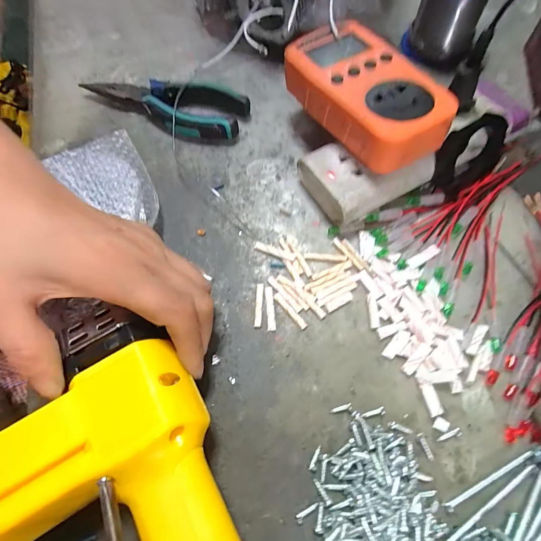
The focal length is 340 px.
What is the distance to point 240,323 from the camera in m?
0.226

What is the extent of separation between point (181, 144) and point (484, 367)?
28.2 cm

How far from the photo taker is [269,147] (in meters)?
0.287

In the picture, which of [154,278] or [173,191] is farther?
[173,191]

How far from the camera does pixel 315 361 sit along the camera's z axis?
8.40 inches

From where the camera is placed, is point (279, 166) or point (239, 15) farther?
point (239, 15)

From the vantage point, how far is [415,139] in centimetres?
20.7

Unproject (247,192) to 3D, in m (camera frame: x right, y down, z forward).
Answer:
(-0.018, -0.062, 0.269)

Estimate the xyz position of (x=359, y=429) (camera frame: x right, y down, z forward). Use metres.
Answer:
(0.052, 0.092, 0.195)

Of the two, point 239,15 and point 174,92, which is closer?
point 174,92

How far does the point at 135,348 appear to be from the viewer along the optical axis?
169 mm

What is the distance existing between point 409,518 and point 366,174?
20.3cm

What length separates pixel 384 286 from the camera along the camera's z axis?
0.227m

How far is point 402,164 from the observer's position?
22.7cm

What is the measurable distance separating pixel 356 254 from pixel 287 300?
60 millimetres

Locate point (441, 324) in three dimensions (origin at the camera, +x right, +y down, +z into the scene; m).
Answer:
(0.109, 0.035, 0.214)

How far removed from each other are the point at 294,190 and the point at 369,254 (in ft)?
0.258

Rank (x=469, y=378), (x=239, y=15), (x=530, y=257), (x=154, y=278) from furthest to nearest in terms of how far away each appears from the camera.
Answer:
1. (x=239, y=15)
2. (x=530, y=257)
3. (x=469, y=378)
4. (x=154, y=278)

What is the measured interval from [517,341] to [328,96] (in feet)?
0.655

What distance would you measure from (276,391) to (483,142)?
0.759ft

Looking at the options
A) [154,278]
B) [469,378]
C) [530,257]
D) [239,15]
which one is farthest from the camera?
[239,15]

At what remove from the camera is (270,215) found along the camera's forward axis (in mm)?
259

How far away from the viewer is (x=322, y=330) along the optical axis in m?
0.222
